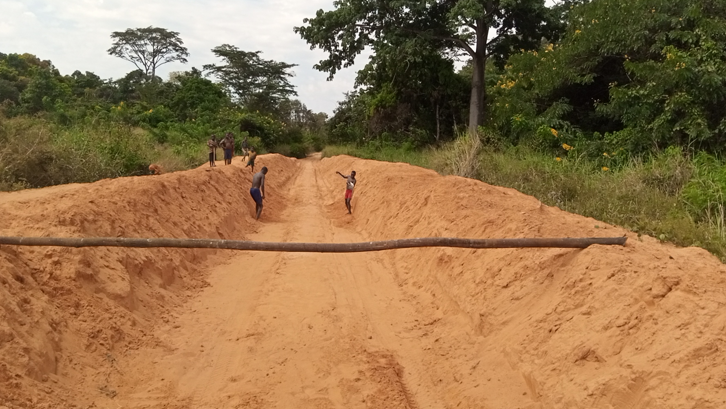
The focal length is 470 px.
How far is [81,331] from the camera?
463 centimetres

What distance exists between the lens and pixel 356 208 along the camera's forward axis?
14.1m

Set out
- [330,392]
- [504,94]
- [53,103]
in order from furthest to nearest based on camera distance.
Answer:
[53,103] → [504,94] → [330,392]

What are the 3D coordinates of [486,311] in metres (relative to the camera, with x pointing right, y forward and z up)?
(1.42, 5.51, -1.23)

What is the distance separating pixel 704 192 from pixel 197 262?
8501 millimetres

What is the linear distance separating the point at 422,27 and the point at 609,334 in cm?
1812

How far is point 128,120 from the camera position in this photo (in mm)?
29579

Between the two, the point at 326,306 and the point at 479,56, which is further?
the point at 479,56

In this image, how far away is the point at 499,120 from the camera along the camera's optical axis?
17247 millimetres

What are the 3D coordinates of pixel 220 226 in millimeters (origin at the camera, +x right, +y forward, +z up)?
(-3163, 10463, -482)

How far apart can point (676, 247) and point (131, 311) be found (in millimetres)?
6682

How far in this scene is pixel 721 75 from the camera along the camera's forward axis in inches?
421

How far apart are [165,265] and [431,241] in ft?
13.8

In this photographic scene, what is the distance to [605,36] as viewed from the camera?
14264mm

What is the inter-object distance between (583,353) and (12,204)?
7.09 m

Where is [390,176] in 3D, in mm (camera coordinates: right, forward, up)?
(778, 13566, 803)

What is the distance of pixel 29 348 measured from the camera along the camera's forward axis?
392 cm

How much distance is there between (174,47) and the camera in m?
50.2

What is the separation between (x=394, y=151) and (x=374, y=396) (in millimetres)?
21047

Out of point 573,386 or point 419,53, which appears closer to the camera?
point 573,386

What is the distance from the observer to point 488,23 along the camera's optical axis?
19883 mm

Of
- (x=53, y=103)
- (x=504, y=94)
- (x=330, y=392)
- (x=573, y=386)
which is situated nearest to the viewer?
(x=573, y=386)

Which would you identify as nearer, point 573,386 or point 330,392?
point 573,386
